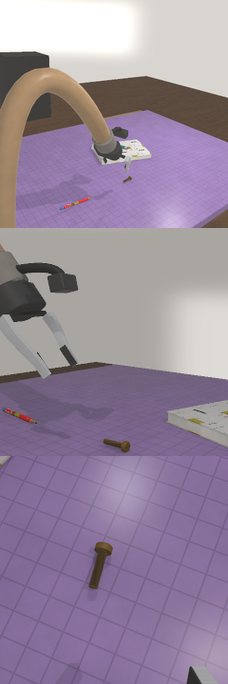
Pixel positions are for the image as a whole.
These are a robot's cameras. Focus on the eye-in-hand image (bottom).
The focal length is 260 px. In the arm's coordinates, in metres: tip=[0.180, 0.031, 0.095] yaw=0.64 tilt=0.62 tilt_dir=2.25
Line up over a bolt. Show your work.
Bolt: pixel (99, 562)
Spot straight below the gripper: (92, 669)
Error right in the image ≈ 0.007 m
Error up in the image ≈ 0.087 m
Image right, in the arm's axes = (cos(yaw), sin(yaw)) = (cos(0.64), sin(0.64)) = (0.802, 0.597)
Image up, in the arm's axes = (-sin(yaw), cos(yaw)) = (-0.597, 0.802)
Move = error right * image right + error up * image up = 0.007 * (0.802, 0.597) + 0.087 * (-0.597, 0.802) = (-0.046, 0.074) m
Goal = tip + move = (0.180, 0.031) + (-0.046, 0.074) = (0.134, 0.105) m
Distance to move = sqrt((-0.046)^2 + 0.074^2) = 0.087 m
Lined up before the move (within 0.02 m)? 0.087 >= 0.02, so no
